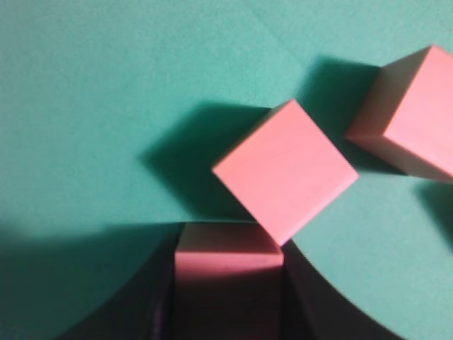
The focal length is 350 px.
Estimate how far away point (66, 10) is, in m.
0.123
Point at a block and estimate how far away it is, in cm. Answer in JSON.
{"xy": [285, 171], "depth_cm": 9.6}
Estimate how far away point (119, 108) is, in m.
0.124
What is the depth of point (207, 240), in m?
0.105
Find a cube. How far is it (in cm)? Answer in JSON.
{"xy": [228, 263], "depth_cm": 9.6}
